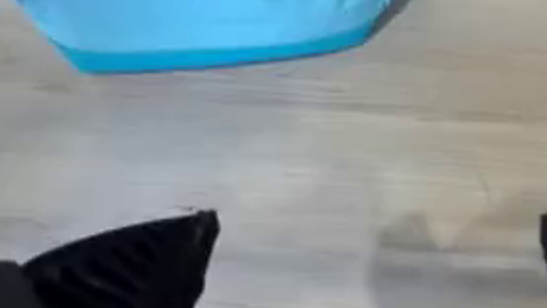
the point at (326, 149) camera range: 19.3 in.
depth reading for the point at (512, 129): 18.1 in.
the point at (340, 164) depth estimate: 19.1 in.
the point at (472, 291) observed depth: 18.0 in.
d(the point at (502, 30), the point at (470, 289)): 6.8 in.
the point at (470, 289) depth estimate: 18.0 in.
